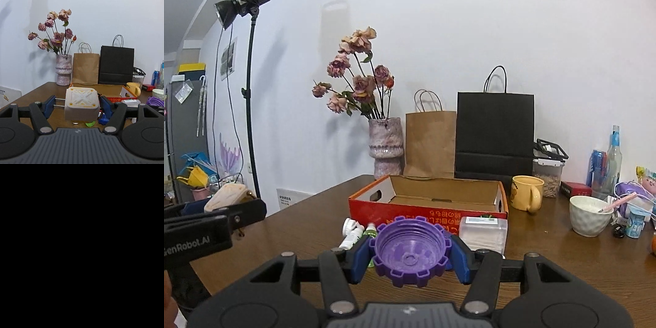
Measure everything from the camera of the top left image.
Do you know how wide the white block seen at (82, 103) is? 3.9cm
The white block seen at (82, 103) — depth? 12.2cm
